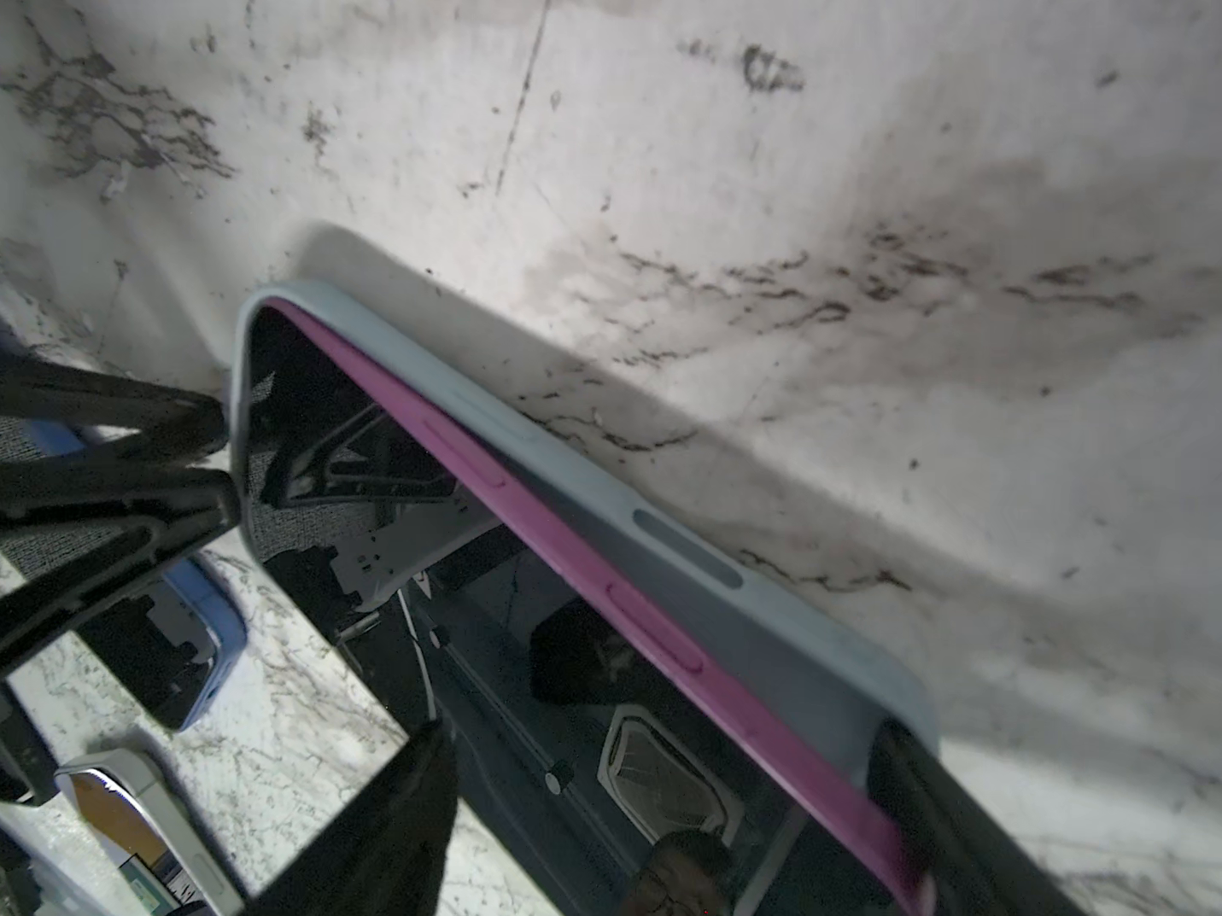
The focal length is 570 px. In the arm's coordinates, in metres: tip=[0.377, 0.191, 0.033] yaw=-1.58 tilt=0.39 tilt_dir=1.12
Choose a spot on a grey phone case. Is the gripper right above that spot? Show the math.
Grey phone case: pixel (673, 550)
Going straight down, the gripper lands at: (698, 671)
Offset right in the image ≈ -0.002 m
Offset up in the image ≈ 0.029 m
Image right, in the arm's axes = (cos(yaw), sin(yaw)) = (cos(-1.58), sin(-1.58)) = (-0.009, -1.000)
Image up, in the arm's axes = (-sin(yaw), cos(yaw)) = (1.000, -0.009)
Move = offset right × image right + offset up × image up = -0.002 × (-0.009, -1.000) + 0.029 × (1.000, -0.009) = (0.029, 0.002) m
Goal = tip + move = (0.377, 0.191) + (0.029, 0.002) = (0.406, 0.193) m
Distance to move = √(0.029² + 0.002²) = 0.029 m
Lined up (within 0.02 m)? 0.029 ≥ 0.02, so no
